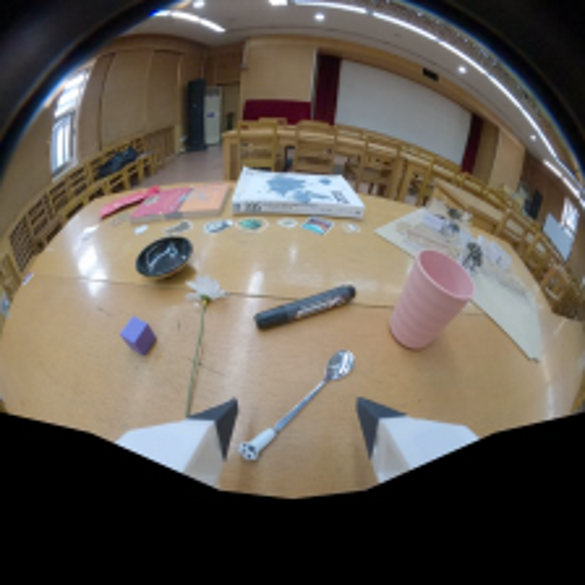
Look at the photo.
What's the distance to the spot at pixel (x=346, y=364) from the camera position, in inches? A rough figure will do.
9in from the camera.
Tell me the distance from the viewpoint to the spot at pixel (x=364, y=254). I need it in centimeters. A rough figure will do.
It's 39cm away.
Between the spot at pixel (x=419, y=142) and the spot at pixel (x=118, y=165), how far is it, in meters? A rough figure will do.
The distance is about 6.12m.
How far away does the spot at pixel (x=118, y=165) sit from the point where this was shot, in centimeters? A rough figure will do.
Roughly 218cm.
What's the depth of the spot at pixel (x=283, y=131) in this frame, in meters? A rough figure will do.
Somewhere near 1.76m.
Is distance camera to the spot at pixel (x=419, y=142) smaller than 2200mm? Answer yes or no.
no
